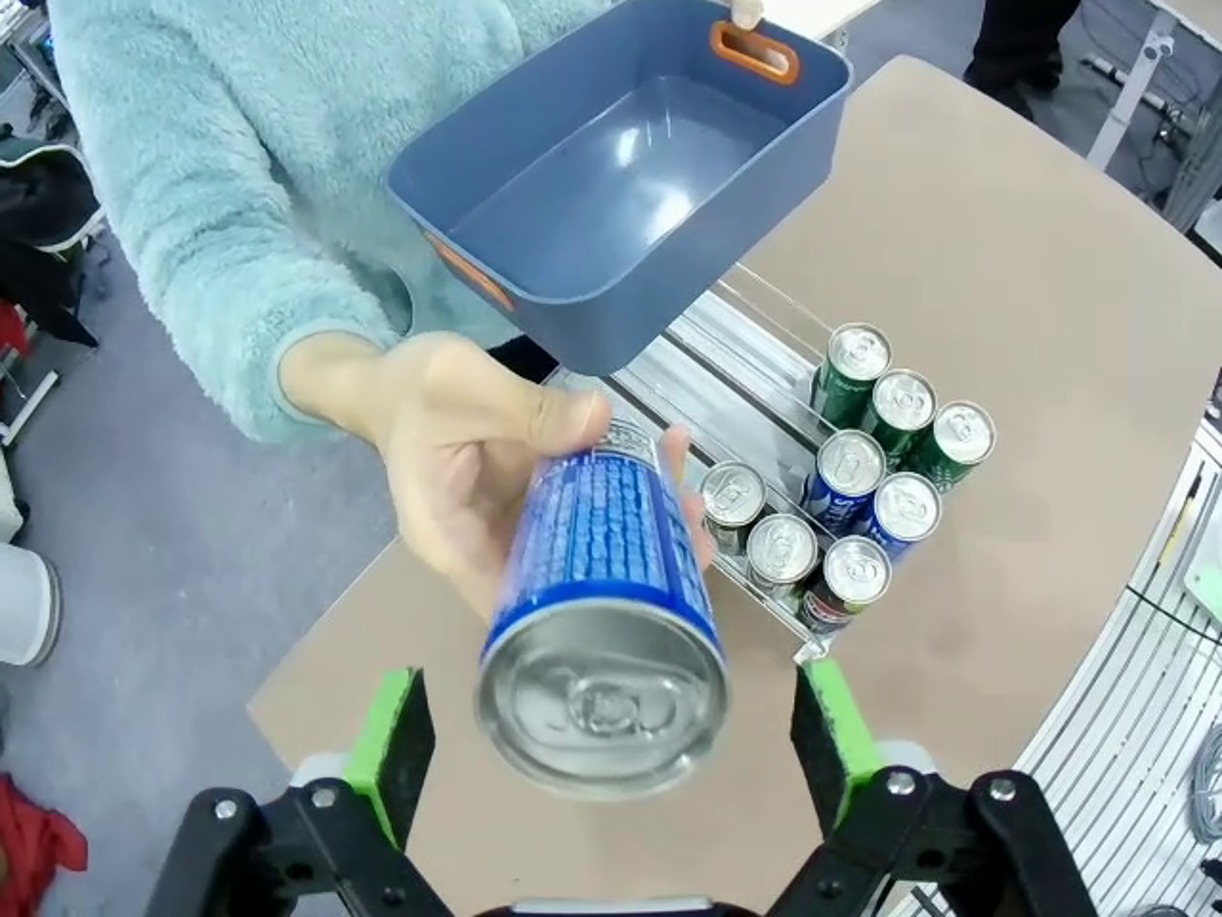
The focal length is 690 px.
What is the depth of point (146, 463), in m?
1.797
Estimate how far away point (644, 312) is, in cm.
38.2
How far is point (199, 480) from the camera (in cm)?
175.2
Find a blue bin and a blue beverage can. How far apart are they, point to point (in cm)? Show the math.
Blue bin: at (592, 191), depth ~ 47.8 cm
Blue beverage can: at (850, 467), depth ~ 48.6 cm
Gap across the image ~ 27.7 cm
Depth gap = 48.6 - 47.8 = 0.8 cm
Distance = sqrt(gap across the image**2 + depth gap**2) = sqrt(27.7**2 + 0.8**2) = 27.7 cm
